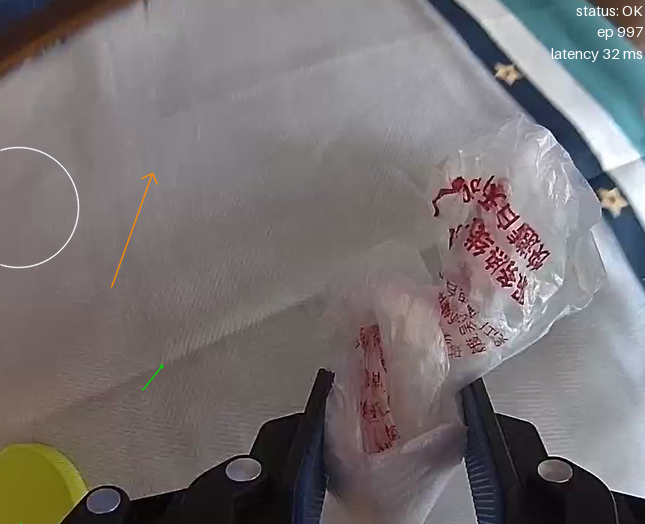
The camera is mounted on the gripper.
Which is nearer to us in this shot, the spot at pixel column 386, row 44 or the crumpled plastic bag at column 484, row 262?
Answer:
crumpled plastic bag at column 484, row 262
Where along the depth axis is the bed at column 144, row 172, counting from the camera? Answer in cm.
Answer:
20.7
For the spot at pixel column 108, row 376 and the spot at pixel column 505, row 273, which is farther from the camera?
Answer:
spot at pixel column 108, row 376
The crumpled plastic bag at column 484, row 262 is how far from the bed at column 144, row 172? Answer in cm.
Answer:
16.8
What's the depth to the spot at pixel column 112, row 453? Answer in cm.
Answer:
15.8
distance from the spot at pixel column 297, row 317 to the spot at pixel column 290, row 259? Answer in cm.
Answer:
2.4
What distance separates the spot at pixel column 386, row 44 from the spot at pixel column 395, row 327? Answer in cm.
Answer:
18.7
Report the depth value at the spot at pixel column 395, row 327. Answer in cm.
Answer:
9.8
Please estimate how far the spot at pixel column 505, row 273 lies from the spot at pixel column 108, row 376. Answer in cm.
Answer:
15.4
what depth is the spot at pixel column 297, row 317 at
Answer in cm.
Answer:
17.5
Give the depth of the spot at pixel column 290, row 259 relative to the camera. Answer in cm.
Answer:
18.4
